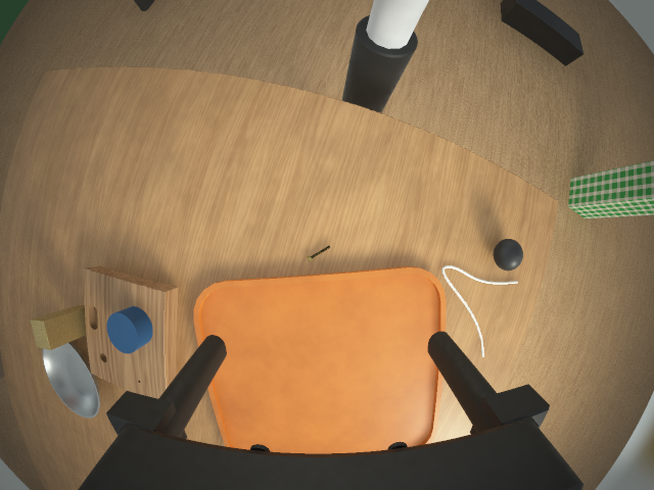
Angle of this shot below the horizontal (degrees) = 87
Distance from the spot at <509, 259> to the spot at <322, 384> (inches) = 11
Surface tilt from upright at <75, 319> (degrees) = 0
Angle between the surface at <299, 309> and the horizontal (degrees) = 0
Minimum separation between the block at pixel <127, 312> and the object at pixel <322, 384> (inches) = 1
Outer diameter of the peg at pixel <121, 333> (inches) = 2
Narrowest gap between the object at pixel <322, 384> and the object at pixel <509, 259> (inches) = 3
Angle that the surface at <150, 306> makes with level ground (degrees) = 0
